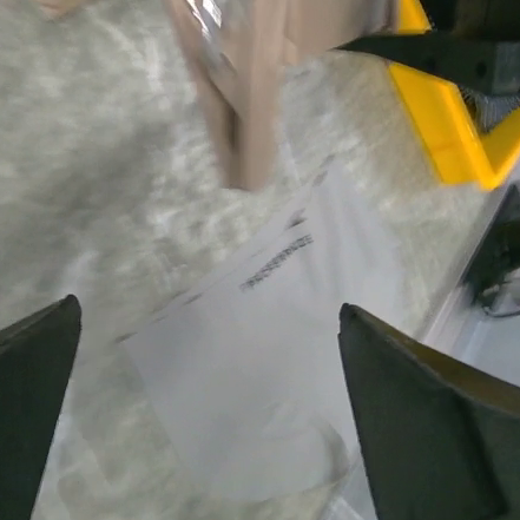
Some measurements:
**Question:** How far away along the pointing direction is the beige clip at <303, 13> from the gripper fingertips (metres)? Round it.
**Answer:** I'd say 0.08 metres.

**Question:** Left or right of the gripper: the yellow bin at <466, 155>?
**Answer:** I'm going with right.

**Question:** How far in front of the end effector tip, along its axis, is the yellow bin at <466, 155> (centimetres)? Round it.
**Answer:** Still 32 centimetres.

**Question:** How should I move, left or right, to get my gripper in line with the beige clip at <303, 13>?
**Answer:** Right!

